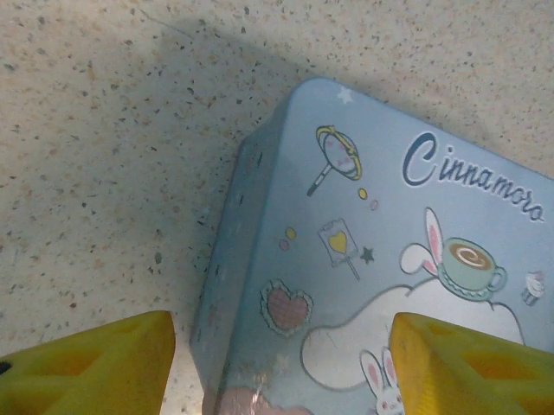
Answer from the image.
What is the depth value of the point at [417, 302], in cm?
13 cm or so.

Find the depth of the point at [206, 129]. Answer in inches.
Approximately 7 in.

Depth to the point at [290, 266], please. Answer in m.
0.11 m from the camera.

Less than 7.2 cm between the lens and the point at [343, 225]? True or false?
False.

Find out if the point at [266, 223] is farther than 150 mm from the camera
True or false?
False.

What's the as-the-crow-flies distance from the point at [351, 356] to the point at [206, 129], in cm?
About 13 cm.

